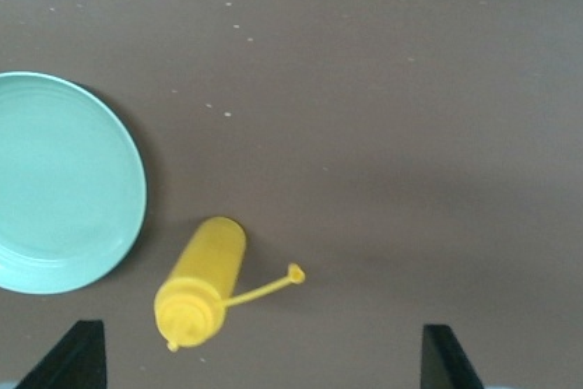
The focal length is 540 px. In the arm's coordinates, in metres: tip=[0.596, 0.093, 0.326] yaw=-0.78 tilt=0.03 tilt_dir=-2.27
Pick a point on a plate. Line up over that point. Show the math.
Plate: at (31, 175)
Spot straight below the gripper: (288, 154)
Gap right in the image ~ -0.231 m
Gap up in the image ~ -0.016 m
Image right, in the arm's axes = (cos(yaw), sin(yaw)) = (cos(-0.78), sin(-0.78)) = (0.711, -0.703)
Image up, in the arm's axes = (-sin(yaw), cos(yaw)) = (0.703, 0.711)
Move = gap right * image right + gap up * image up = -0.231 * (0.711, -0.703) + (-0.016) * (0.703, 0.711) = (-0.175, 0.151) m
New position = tip + move = (0.596, 0.093) + (-0.175, 0.151) = (0.421, 0.244) m
Distance to move = sqrt((-0.175)**2 + 0.151**2) = 0.231 m
Lined up before the move (within 0.02 m)? 0.231 >= 0.02, so no
